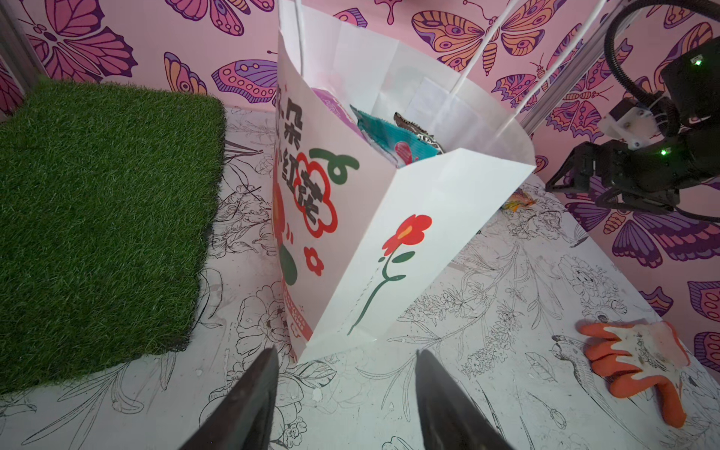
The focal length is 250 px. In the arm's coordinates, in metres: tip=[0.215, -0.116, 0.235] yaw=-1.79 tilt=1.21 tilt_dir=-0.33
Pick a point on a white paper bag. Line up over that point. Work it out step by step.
White paper bag: at (373, 225)
Where the gripper would land: (287, 423)
Error right in the image ~ 0.011 m
Error up in the image ~ 0.059 m
Image right, in the arm's axes = (cos(yaw), sin(yaw)) = (cos(-1.79), sin(-1.79)) = (-0.217, -0.976)
Image up, in the arm's axes = (-sin(yaw), cos(yaw)) = (0.976, -0.217)
Move = error right * image right + error up * image up = 0.011 * (-0.217, -0.976) + 0.059 * (0.976, -0.217) = (0.055, -0.024) m
Target = tip + move = (0.215, -0.116) + (0.055, -0.024) = (0.270, -0.140) m
Distance to move = sqrt(0.055**2 + (-0.024)**2) = 0.060 m
Lined up before moving (within 0.02 m)? 0.060 >= 0.02, so no
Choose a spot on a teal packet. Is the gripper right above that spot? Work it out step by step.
Teal packet: at (391, 139)
Where the gripper would land: (287, 423)
Error right in the image ~ 0.045 m
Error up in the image ~ 0.180 m
Image right, in the arm's axes = (cos(yaw), sin(yaw)) = (cos(-1.79), sin(-1.79)) = (-0.217, -0.976)
Image up, in the arm's axes = (-sin(yaw), cos(yaw)) = (0.976, -0.217)
Move = error right * image right + error up * image up = 0.045 * (-0.217, -0.976) + 0.180 * (0.976, -0.217) = (0.166, -0.083) m
Target = tip + move = (0.215, -0.116) + (0.166, -0.083) = (0.381, -0.199) m
Distance to move = sqrt(0.166**2 + (-0.083)**2) = 0.186 m
Lined up (within 0.02 m)? 0.186 >= 0.02, so no
